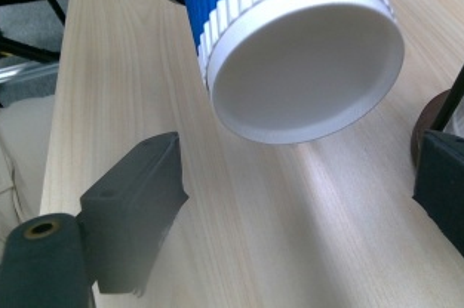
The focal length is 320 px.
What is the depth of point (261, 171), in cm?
18.8
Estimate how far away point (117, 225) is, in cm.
6.5
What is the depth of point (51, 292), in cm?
4.9
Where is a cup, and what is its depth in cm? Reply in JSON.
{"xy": [298, 37], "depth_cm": 7.6}
